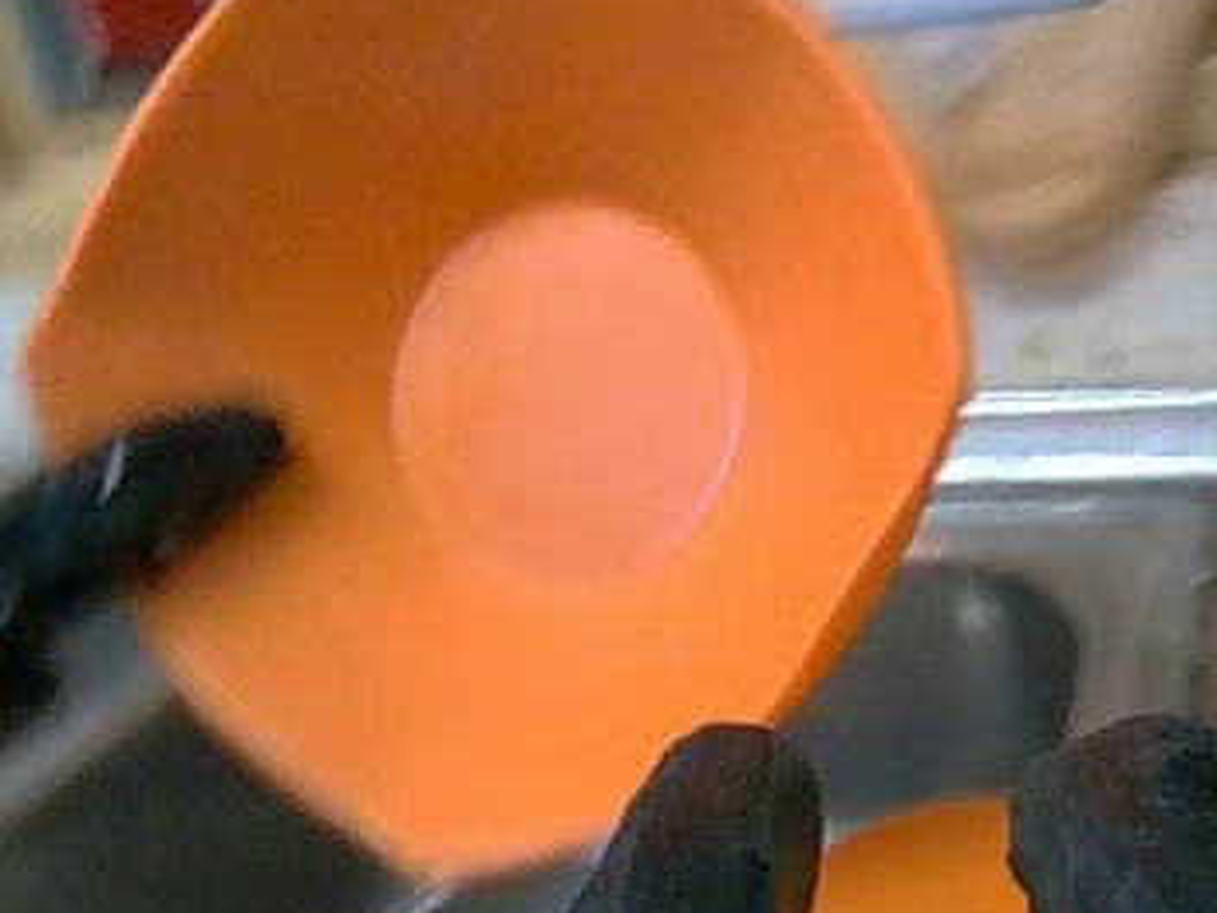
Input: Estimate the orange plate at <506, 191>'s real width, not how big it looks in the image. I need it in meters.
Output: 0.194 m.
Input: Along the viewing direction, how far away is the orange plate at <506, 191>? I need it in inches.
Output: 12.9 in.
